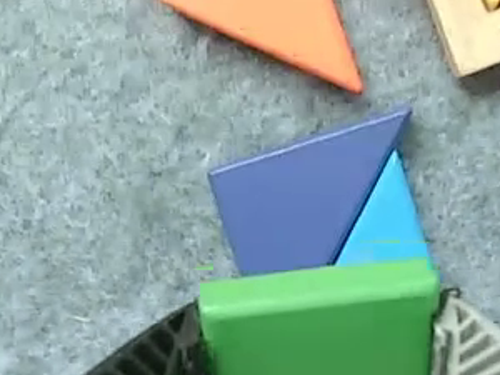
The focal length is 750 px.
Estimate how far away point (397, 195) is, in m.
0.165
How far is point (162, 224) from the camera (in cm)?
18.1
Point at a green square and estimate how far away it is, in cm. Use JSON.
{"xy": [320, 354], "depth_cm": 12.3}
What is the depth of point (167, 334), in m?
0.121
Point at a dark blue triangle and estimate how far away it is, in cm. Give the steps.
Position in the image: (290, 200)
Edges: (307, 138), (342, 246)
Span in pixels = sqrt((342 - 307)**2 + (246 - 138)**2) = 114 px
Real span ~ 2.5 cm
Depth = focal length * real span / span in pixels = 750 * 2.5 / 114 = 16.4 cm
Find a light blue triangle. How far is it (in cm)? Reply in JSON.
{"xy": [387, 234], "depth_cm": 16.6}
